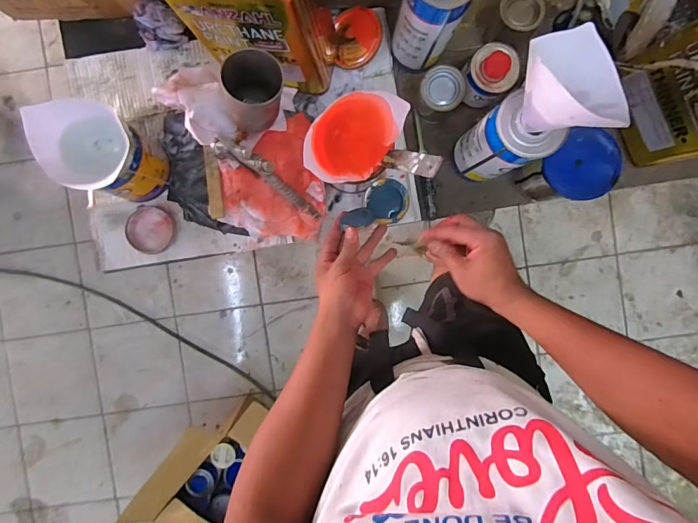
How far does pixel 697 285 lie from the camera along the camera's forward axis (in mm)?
1397

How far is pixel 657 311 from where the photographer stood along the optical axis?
1391 mm

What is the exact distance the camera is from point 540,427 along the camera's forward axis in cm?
32.9

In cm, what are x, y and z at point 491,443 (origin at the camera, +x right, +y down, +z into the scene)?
(11.4, 14.5, 33.4)

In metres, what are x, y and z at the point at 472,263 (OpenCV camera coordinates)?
(0.148, 0.001, 0.489)

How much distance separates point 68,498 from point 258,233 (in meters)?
1.37

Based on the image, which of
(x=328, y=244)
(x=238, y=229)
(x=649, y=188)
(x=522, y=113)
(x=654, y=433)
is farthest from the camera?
(x=649, y=188)

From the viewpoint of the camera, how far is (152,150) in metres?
0.56

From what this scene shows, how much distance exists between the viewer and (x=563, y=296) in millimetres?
1365

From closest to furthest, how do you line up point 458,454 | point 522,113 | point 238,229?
point 458,454 < point 522,113 < point 238,229

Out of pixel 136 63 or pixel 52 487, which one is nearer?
pixel 136 63

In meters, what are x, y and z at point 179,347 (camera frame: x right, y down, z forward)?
(-0.573, 0.287, 1.350)

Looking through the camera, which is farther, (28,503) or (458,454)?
(28,503)

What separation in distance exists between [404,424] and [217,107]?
0.49 meters

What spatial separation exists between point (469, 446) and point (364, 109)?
1.281 ft

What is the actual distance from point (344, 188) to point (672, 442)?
47.5cm

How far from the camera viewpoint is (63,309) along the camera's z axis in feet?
4.39

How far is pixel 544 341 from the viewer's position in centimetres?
45.5

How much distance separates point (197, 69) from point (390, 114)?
33.0 centimetres

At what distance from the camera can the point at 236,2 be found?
401 mm

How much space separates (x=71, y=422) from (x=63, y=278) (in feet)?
1.60

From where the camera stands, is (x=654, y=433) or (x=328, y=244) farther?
(x=328, y=244)

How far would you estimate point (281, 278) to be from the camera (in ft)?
4.43
